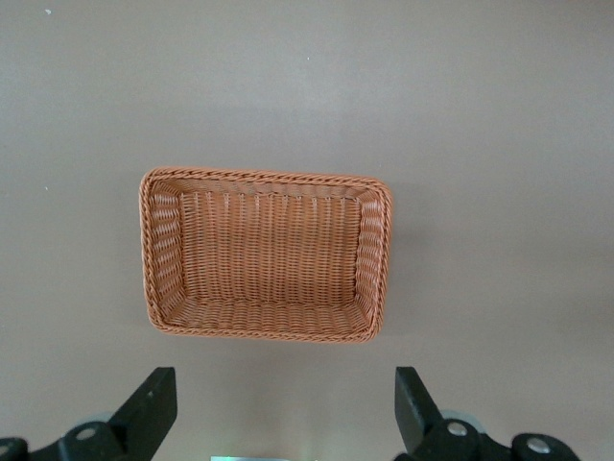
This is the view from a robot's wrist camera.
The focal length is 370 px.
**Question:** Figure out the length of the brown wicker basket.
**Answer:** around 34.4 centimetres

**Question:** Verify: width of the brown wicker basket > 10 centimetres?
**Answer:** yes

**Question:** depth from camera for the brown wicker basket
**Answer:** around 58.2 centimetres

